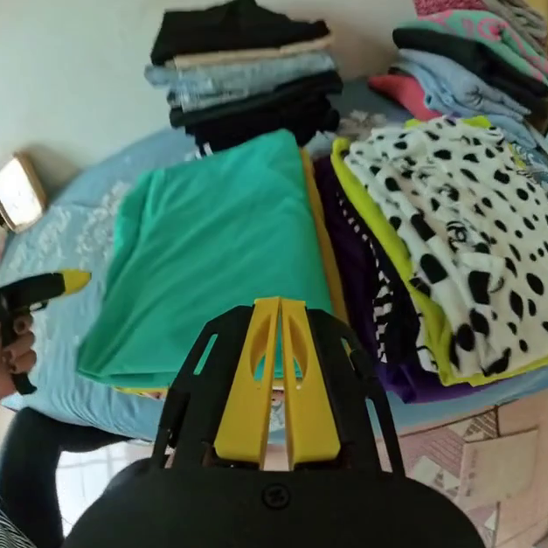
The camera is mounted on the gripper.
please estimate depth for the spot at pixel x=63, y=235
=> 773 mm
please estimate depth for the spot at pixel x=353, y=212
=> 365 mm
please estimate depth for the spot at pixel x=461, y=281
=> 165 mm
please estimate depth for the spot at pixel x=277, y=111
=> 526 mm
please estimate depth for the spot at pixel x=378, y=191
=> 274 mm
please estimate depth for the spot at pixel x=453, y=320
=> 154 mm
